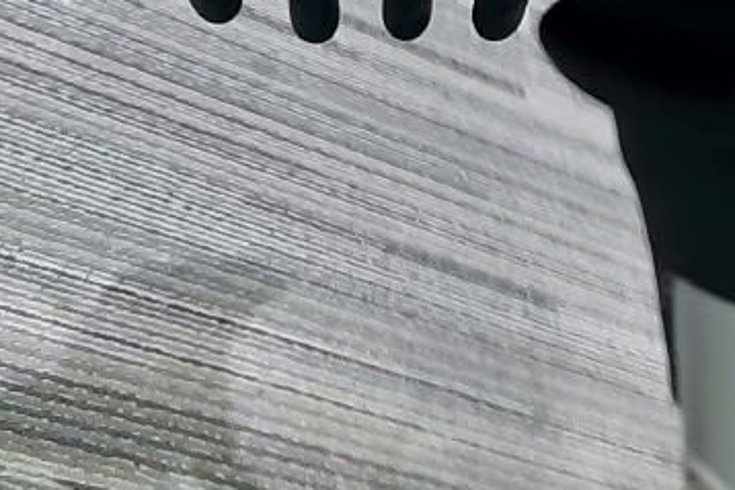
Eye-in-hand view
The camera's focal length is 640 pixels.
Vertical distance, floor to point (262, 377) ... 0.0 centimeters
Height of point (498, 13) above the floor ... 23.0 centimeters
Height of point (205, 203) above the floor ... 0.0 centimeters
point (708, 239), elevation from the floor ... 30.6 centimeters
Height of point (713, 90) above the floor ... 31.7 centimeters
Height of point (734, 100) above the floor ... 31.8 centimeters
